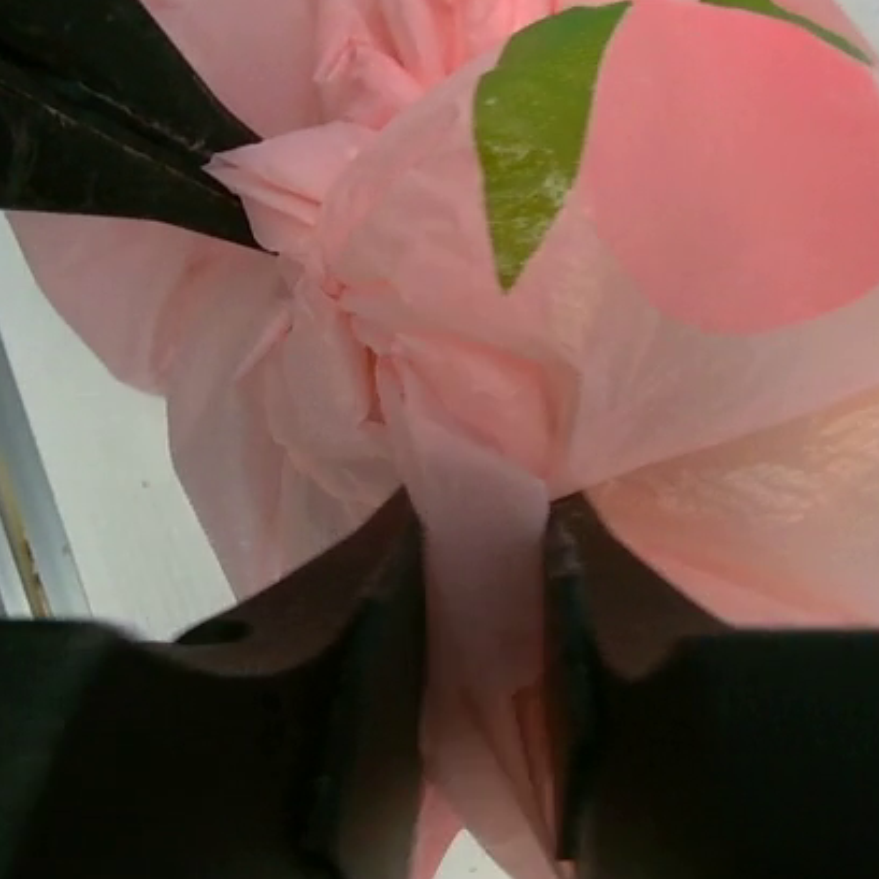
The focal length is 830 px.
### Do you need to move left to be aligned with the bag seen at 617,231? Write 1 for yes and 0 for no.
0

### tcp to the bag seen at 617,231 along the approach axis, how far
About 0.8 inches along the axis.

